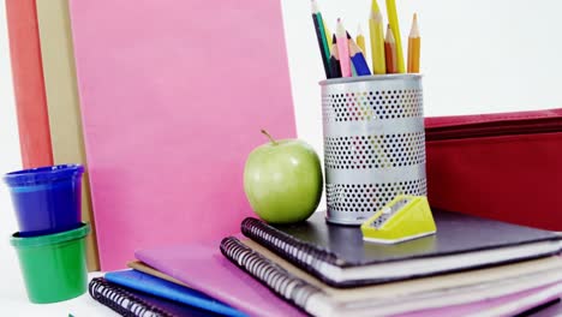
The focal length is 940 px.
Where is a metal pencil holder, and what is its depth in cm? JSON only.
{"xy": [371, 143], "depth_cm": 65.0}
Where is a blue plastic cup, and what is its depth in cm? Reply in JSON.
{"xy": [47, 198], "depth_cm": 67.2}
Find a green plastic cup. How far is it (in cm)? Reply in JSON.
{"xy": [53, 264], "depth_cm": 67.3}
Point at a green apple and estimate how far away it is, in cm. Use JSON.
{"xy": [284, 180], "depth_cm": 66.5}
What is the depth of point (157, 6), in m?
0.753
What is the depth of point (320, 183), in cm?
68.2
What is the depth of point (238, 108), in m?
0.771
